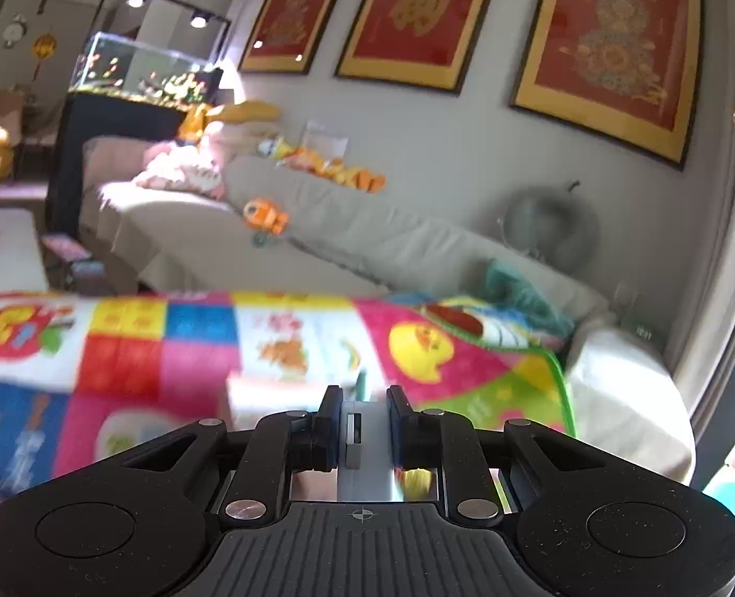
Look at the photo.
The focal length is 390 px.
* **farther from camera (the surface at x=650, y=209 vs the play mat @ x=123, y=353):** The surface at x=650, y=209.
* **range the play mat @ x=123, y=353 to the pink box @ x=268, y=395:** 19 cm.
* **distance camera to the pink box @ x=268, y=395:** 35 cm.
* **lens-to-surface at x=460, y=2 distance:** 132 cm.
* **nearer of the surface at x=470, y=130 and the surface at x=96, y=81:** The surface at x=470, y=130.
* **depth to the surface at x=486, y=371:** 58 cm.
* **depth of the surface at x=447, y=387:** 56 cm.
